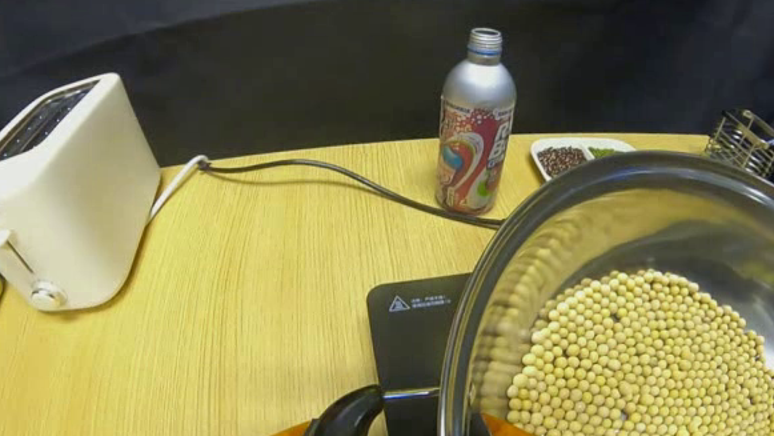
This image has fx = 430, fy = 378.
Looking through the back of a transparency of this image, is the metal bottle @ (480, 94) on the right or left of the white toaster?
Answer: left
Poking the metal bottle @ (480, 94) so it drifts away from the white toaster: left or right side, as the camera sees it?
Answer: left
